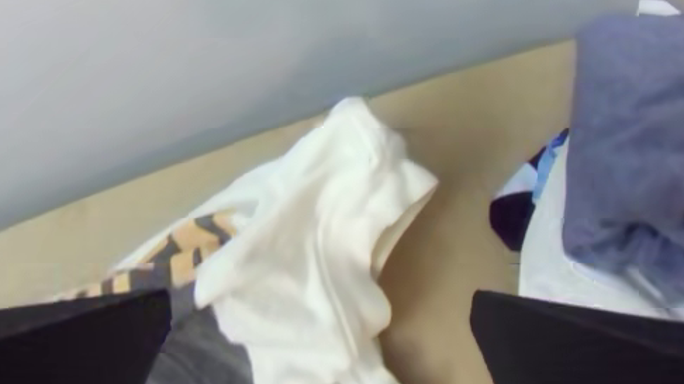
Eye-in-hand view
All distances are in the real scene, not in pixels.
<question>If I drew a straight line from the point at (358,10) to the point at (313,75), how long would it be? Tell me briefly.</question>
<answer>About 0.074 metres.</answer>
<question>Estimate the camera's range to the point at (256,30). Tell me briefly.</question>
<answer>About 0.353 metres from the camera.</answer>
<question>depth of the point at (358,10)
Answer in a sentence.</question>
<answer>Its depth is about 0.359 metres.</answer>
<question>Seen from the camera, which is farther off, the point at (476,93) or the point at (400,366)? Answer in a sentence.</question>
<answer>The point at (476,93) is the farther one.</answer>
<question>For this photo, is the point at (71,76) or the point at (313,75) closer to the camera? Answer in a sentence.</question>
<answer>The point at (71,76) sits closer.</answer>
<question>What's the depth of the point at (154,96) in this frame? Tell me briefly.</question>
<answer>Roughly 0.379 metres.</answer>
<question>The point at (154,96) from the point at (400,366), distance? Answer in a sentence.</question>
<answer>The distance is about 0.286 metres.</answer>
